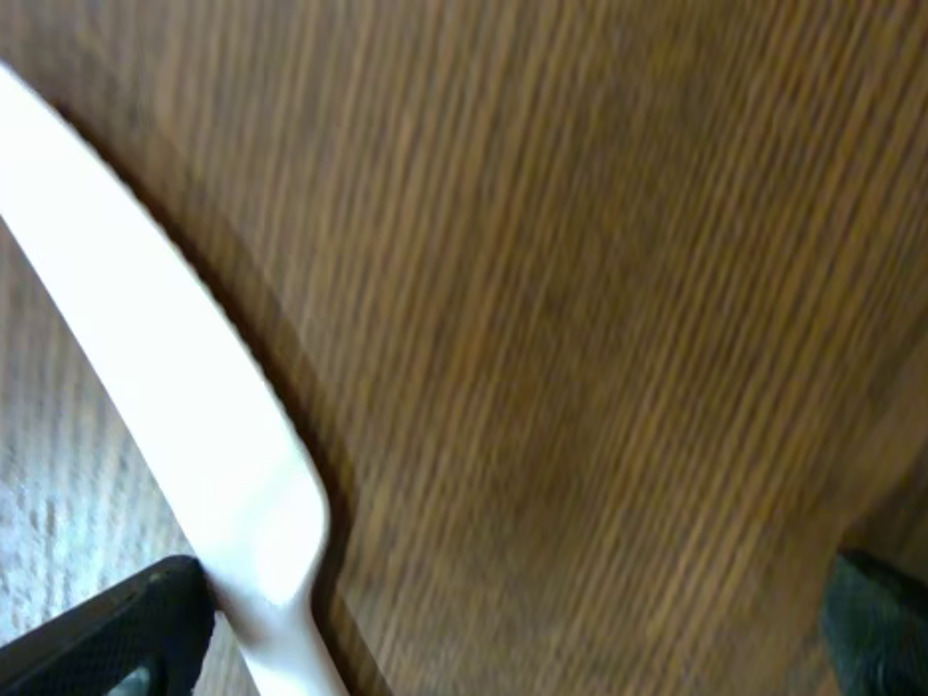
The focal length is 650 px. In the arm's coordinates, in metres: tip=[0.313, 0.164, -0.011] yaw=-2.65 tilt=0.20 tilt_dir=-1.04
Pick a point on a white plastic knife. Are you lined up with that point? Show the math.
White plastic knife: pixel (185, 384)
Going straight down, the gripper lands at: (515, 579)
Offset right in the image ≈ -0.046 m
Offset up in the image ≈ 0.030 m
Image right, in the arm's axes = (cos(yaw), sin(yaw)) = (cos(-2.65), sin(-2.65)) = (-0.882, -0.472)
Image up, in the arm's axes = (-sin(yaw), cos(yaw)) = (0.472, -0.882)
Move = offset right × image right + offset up × image up = -0.046 × (-0.882, -0.472) + 0.030 × (0.472, -0.882) = (0.055, -0.005) m
Target = tip + move = (0.313, 0.164) + (0.055, -0.005) = (0.368, 0.159) m
Length of the move = √(0.055² + (-0.005)²) = 0.055 m
Lined up (within 0.02 m)? 0.055 ≥ 0.02, so no
